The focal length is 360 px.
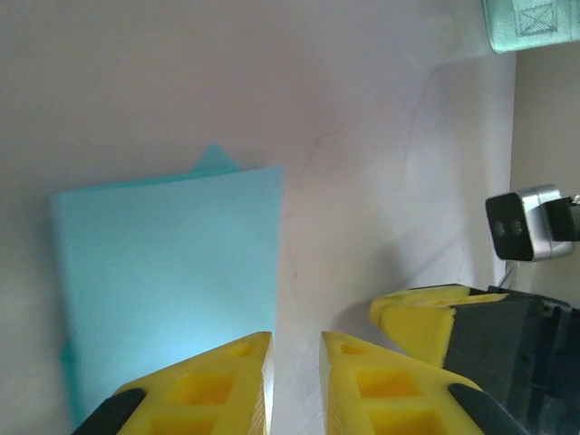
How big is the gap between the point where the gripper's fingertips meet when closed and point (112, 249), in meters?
0.079

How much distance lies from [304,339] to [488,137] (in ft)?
1.143

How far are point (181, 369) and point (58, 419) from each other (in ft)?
0.293

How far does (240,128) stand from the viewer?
6.48 inches

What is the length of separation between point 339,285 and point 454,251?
8.13 inches

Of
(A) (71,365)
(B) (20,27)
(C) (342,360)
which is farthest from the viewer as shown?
(A) (71,365)

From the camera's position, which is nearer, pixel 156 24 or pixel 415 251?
pixel 156 24

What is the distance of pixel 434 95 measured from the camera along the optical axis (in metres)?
0.305

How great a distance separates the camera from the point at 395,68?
0.834ft

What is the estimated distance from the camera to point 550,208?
193 millimetres

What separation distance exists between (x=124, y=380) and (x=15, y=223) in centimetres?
7.2

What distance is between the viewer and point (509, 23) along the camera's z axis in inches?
14.07

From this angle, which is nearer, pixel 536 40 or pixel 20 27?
pixel 20 27

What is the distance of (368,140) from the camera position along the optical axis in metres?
0.240

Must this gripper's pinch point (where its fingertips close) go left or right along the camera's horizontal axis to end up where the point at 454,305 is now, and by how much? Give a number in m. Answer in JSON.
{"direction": "right", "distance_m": 0.079}

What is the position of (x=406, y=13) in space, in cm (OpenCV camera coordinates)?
(8.4, -14.8, 25.7)

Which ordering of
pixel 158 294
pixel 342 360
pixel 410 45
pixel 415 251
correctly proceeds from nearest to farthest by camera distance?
1. pixel 342 360
2. pixel 158 294
3. pixel 410 45
4. pixel 415 251

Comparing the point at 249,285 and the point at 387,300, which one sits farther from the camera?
the point at 387,300

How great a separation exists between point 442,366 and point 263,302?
9.3 centimetres

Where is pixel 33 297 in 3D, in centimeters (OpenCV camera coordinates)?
(-8.3, 2.6, 11.4)

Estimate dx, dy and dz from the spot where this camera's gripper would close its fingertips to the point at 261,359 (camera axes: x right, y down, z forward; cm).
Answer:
(-0.8, -0.5, -1.9)

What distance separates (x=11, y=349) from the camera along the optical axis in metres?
0.111

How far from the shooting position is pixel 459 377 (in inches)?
2.62

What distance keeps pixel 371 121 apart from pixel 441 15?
5.51 inches

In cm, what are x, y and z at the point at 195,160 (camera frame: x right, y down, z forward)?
(-4.0, -2.4, 15.0)

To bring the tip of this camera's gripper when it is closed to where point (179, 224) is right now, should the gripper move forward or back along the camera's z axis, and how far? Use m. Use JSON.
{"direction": "forward", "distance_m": 0.055}

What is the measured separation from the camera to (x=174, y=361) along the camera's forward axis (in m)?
0.154
